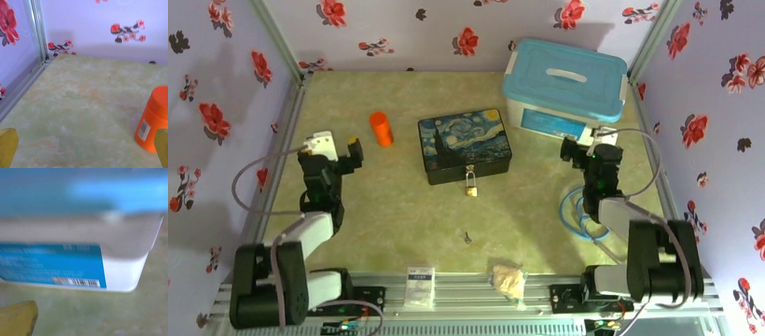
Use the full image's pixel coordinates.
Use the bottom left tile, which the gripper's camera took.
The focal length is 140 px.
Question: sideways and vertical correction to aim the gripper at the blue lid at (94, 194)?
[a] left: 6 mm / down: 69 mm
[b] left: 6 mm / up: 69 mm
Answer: b

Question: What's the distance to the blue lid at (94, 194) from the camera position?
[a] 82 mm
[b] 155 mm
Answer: a

